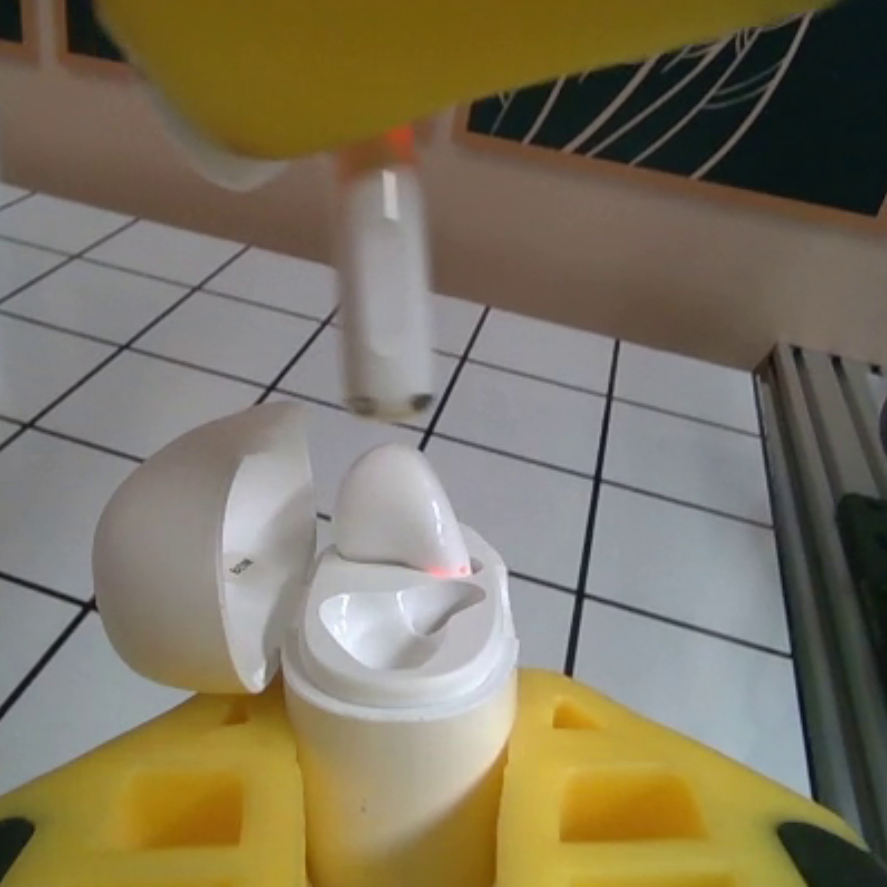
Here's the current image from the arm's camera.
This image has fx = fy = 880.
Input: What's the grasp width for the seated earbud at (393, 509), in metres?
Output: 0.012 metres
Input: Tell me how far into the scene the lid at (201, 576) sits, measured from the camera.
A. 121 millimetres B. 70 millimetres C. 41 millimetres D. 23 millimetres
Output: B
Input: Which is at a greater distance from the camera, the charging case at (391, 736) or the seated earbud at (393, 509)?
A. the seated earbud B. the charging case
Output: A
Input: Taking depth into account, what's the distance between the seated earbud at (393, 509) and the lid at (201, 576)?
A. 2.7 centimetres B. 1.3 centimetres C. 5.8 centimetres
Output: A
